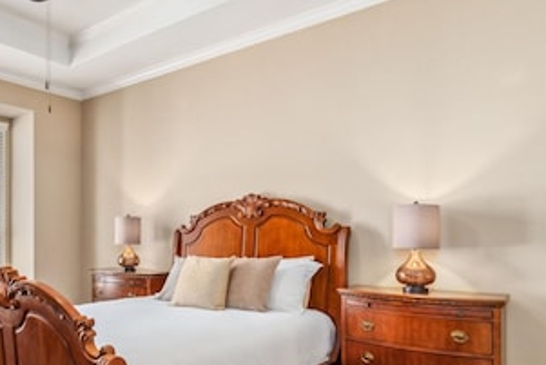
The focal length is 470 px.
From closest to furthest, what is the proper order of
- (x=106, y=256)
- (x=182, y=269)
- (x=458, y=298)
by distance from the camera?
(x=458, y=298), (x=182, y=269), (x=106, y=256)

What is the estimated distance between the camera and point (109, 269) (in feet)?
14.7

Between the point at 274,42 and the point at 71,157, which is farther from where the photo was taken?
the point at 71,157

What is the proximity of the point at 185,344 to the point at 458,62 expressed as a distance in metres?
2.54

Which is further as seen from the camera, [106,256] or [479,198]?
[106,256]

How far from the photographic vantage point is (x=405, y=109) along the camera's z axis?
3.68 m

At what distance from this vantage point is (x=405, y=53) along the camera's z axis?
3.73 metres

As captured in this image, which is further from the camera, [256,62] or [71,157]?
[71,157]

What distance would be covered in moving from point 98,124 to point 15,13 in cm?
155

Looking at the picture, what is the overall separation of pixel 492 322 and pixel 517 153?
41.4 inches

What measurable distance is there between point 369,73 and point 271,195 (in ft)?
3.77

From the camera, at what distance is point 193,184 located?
14.9ft

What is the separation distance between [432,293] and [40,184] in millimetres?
3921

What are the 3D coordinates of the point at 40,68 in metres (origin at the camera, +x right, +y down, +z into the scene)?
(-2.34, -1.16, 4.49)

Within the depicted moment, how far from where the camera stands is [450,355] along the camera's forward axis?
2.91 m

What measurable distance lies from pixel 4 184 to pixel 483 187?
4.48 metres

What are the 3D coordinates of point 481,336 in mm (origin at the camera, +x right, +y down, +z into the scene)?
(1078, 862, 2863)

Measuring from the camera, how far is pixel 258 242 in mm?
3978

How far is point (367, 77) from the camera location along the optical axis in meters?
3.84

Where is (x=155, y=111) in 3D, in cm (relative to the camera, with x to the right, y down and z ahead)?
(-126, -73, 487)

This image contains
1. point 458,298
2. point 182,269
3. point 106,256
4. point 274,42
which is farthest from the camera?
point 106,256

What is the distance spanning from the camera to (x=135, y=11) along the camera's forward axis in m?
4.20

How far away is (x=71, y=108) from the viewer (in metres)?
5.35
